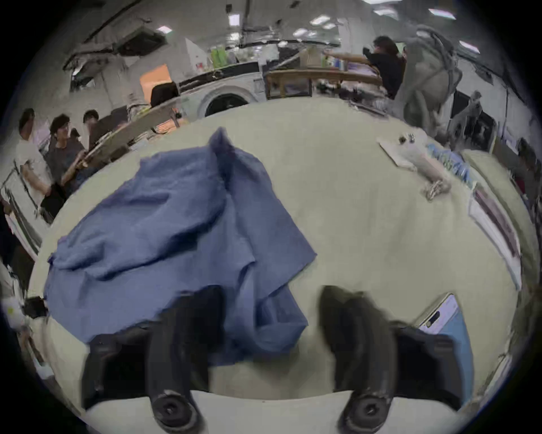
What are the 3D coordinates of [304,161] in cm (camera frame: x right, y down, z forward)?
(4.6, -7.7, 21.0)

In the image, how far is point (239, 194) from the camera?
0.160 m

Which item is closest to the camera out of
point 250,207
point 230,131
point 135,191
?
point 250,207

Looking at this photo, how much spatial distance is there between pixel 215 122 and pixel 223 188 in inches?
19.42

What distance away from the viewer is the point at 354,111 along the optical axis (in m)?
0.431

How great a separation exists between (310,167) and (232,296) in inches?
6.85

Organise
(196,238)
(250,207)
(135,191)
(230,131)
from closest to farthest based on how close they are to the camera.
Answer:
1. (196,238)
2. (250,207)
3. (135,191)
4. (230,131)

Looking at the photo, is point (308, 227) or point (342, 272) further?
point (308, 227)

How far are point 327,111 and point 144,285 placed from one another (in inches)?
23.40

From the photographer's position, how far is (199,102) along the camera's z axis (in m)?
0.863

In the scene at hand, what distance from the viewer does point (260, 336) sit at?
7.4 centimetres

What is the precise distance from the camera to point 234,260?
4.23 inches

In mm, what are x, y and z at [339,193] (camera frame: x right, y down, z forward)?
(73, -26, 161)

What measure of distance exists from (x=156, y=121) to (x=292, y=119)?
107.3 cm

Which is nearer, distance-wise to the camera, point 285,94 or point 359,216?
point 359,216

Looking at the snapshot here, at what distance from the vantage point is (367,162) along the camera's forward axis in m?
0.196

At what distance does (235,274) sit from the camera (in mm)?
101

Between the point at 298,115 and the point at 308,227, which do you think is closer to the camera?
the point at 308,227

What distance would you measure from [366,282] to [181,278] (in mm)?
139

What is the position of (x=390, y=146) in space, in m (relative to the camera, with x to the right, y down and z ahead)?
(0.217, -0.128, 0.220)

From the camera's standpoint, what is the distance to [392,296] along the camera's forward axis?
86 millimetres

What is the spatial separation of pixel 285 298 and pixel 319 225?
70 millimetres

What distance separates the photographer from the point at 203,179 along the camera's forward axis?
0.158 metres
